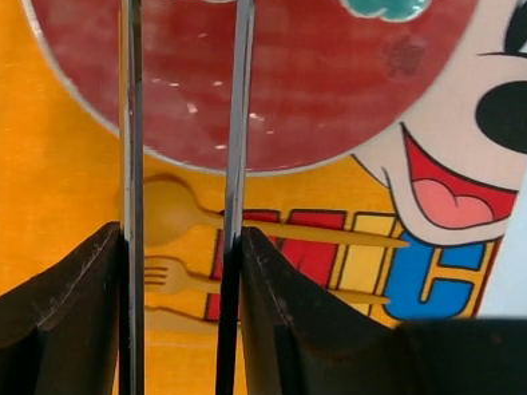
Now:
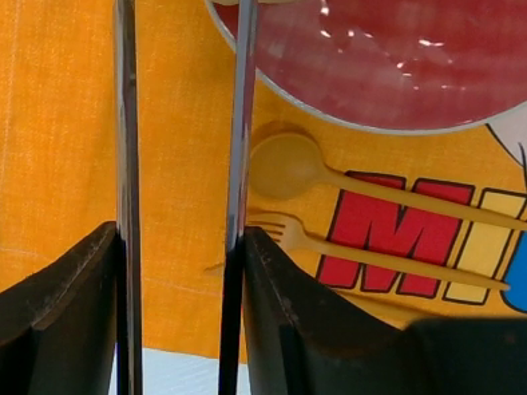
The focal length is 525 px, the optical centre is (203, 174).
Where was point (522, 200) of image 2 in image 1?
[391, 219]
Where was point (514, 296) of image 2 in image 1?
[394, 308]
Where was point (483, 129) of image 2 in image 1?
[348, 158]
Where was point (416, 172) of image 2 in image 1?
[289, 204]
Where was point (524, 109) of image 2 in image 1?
[384, 136]
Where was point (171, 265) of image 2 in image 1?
hidden
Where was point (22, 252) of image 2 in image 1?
out of view
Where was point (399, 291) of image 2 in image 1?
hidden
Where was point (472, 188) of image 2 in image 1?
[344, 213]
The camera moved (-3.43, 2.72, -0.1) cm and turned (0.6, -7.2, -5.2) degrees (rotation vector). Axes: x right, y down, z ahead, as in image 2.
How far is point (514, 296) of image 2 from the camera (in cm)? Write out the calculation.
Match in image 1: (394, 308)
Lens distortion: small
With the camera's turn undone = (394, 308) rotated by (-0.6, 7.2, 5.2) degrees = (459, 342)
Disparity in x = 459 - 514 = -55 px
Pixels from centre = 459 - 203 = 256 px
Depth = (focal length × move right - pixels from centre × move ahead) / disparity = (525 × (-3.43) - 256 × (-0.1)) / (-55) = (-1800.75 - (-25.6)) / (-55) = -1775.15 / (-55) = 32.3 cm
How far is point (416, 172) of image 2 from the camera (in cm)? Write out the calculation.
Match in image 1: (289, 204)
Lens distortion: small
With the camera's turn undone = (289, 204) rotated by (-0.6, 7.2, 5.2) degrees = (355, 221)
Disparity in x = 355 - 416 = -61 px
Pixels from centre = 355 - 203 = 152 px
Depth = (focal length × move right - pixels from centre × move ahead) / disparity = (525 × (-3.43) - 152 × (-0.1)) / (-61) = (-1800.75 - (-15.2)) / (-61) = -1785.55 / (-61) = 29.3 cm
